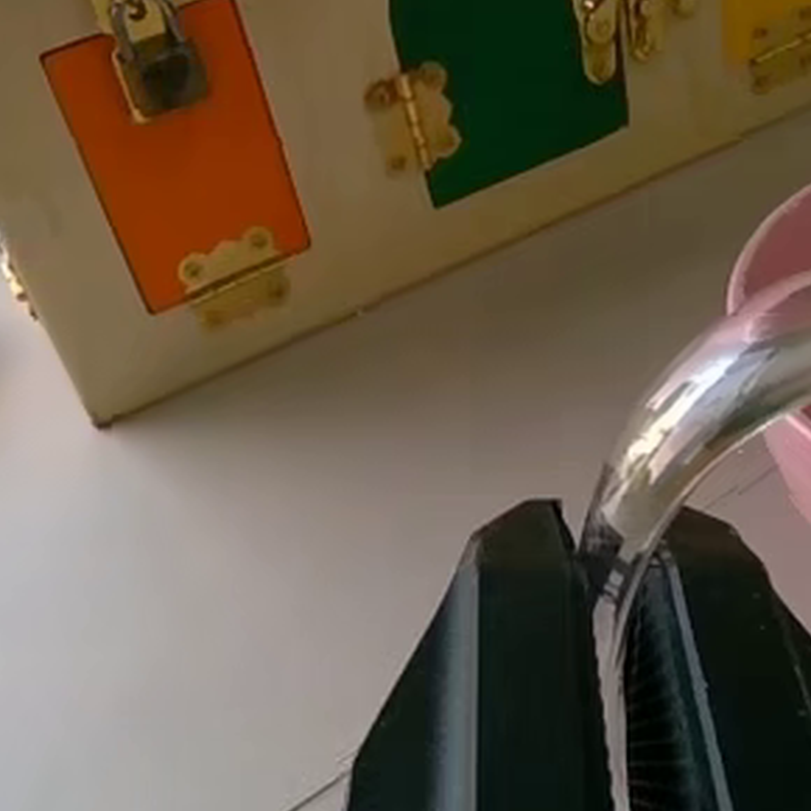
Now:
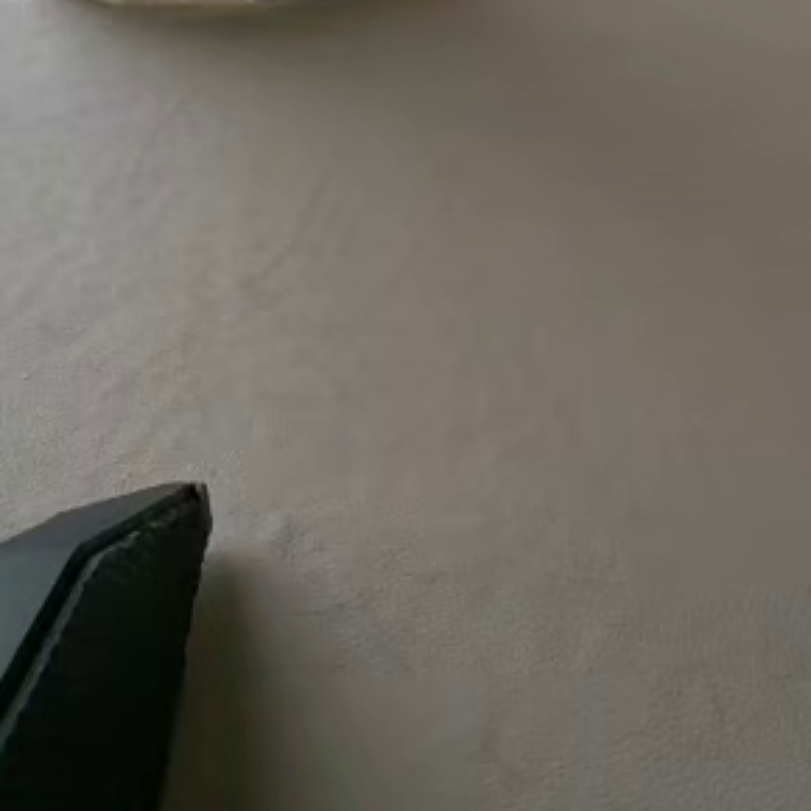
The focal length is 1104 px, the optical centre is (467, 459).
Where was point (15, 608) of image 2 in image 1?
on the gripper
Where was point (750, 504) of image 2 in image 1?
out of view
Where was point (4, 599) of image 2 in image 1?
on the gripper
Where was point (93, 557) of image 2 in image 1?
on the gripper
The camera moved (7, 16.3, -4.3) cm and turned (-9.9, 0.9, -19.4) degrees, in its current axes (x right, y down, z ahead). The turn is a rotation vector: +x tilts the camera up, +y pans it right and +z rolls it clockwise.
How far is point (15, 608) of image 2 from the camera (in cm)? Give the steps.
Match in image 1: it moves with the camera, so can't triangulate
Depth by eye ≈ 7.1 cm
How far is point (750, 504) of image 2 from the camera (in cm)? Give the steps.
Match in image 1: out of view, so can't triangulate
Depth by eye ≈ 12.1 cm
